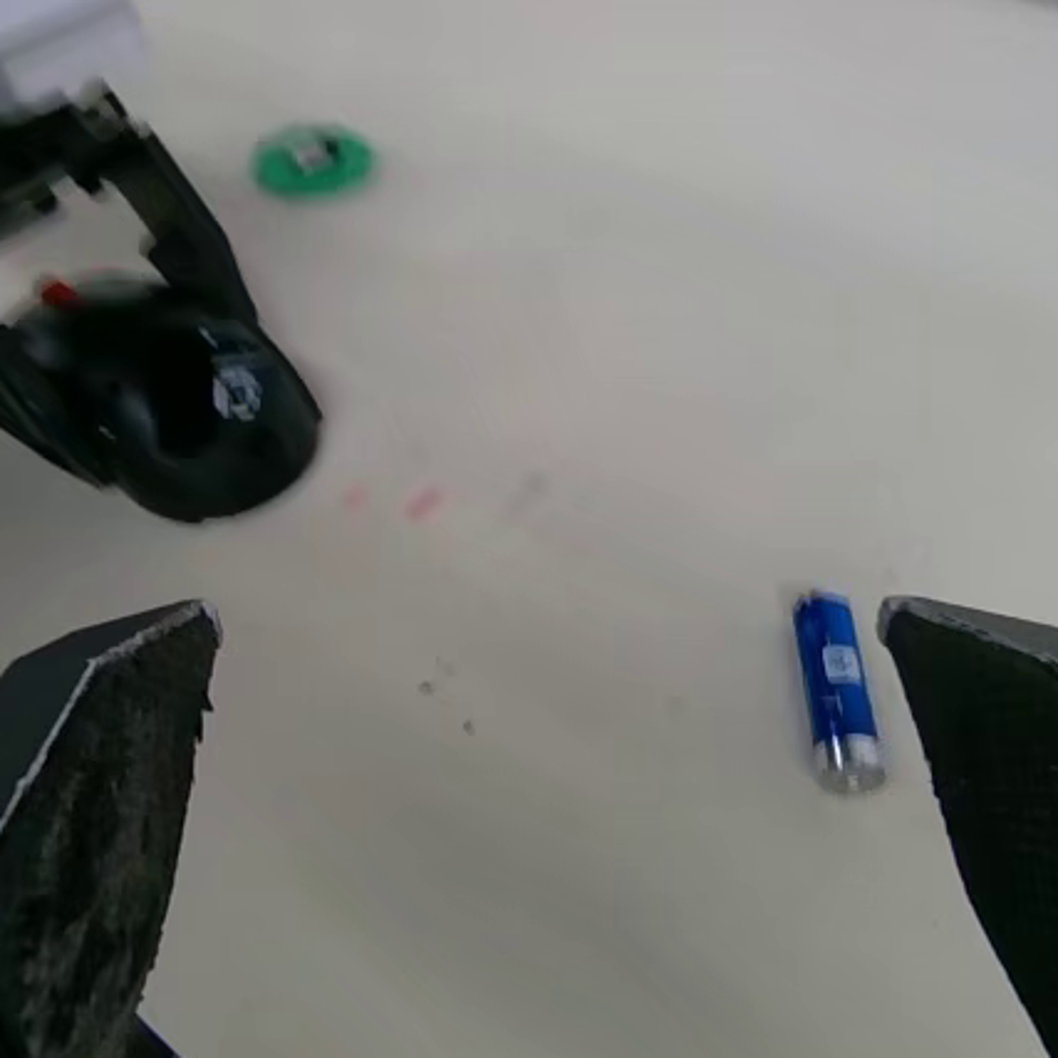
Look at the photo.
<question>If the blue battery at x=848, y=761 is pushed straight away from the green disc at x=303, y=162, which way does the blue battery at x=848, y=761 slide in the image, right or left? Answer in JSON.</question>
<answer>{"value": "right"}</answer>
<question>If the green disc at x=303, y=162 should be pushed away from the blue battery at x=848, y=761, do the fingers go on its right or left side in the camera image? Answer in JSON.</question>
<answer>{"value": "right"}</answer>
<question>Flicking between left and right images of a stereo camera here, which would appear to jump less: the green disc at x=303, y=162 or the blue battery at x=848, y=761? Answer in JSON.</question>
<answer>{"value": "the green disc"}</answer>
